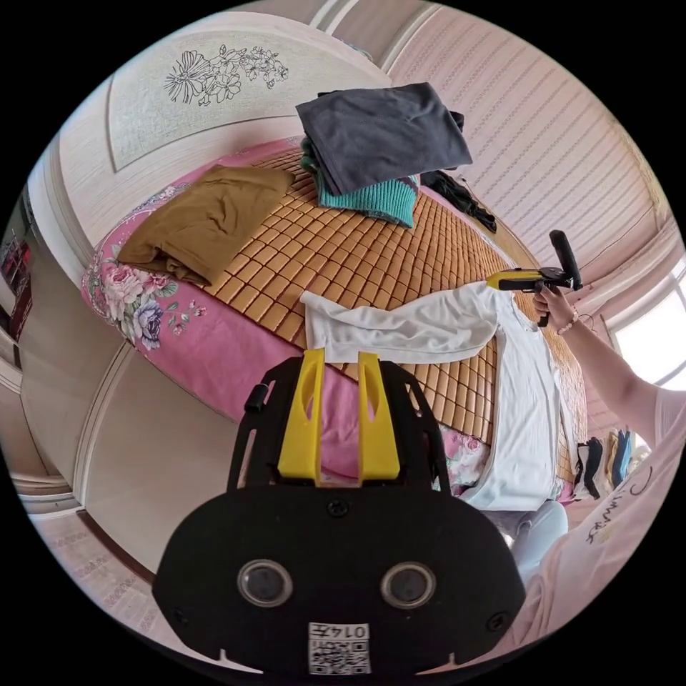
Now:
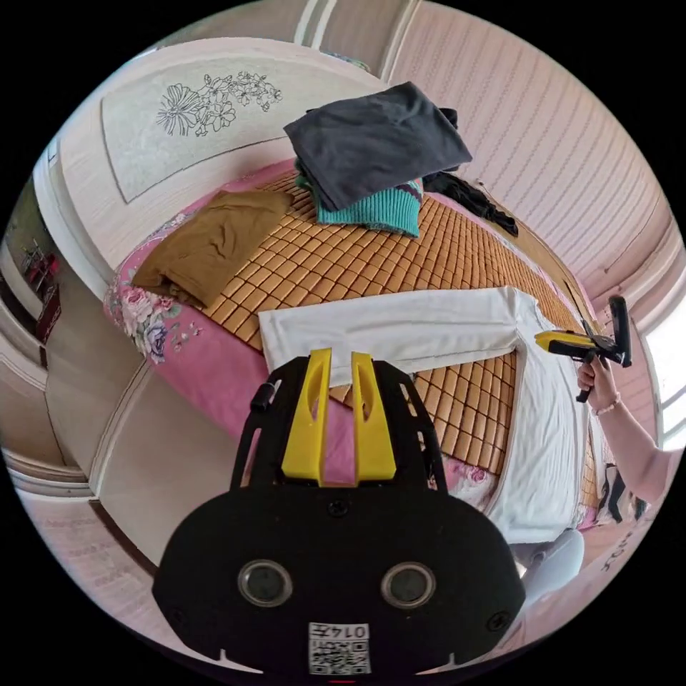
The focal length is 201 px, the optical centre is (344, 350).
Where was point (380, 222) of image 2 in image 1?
[380, 210]
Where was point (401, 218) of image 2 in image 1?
[399, 208]
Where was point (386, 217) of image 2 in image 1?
[386, 206]
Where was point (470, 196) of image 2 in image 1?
[455, 191]
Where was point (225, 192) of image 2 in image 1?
[221, 166]
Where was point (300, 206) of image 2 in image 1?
[299, 187]
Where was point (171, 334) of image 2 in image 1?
[167, 315]
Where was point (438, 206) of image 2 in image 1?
[426, 199]
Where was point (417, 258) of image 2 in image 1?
[411, 247]
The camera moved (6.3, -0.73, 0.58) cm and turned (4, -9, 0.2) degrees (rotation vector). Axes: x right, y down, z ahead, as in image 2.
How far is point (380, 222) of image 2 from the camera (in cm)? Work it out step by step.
Match in image 1: (380, 210)
Lens distortion: too large to triangulate
Depth by eye ~ 38.7 cm
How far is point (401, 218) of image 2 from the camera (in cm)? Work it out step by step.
Match in image 1: (399, 208)
Lens distortion: too large to triangulate
Depth by eye ~ 39.5 cm
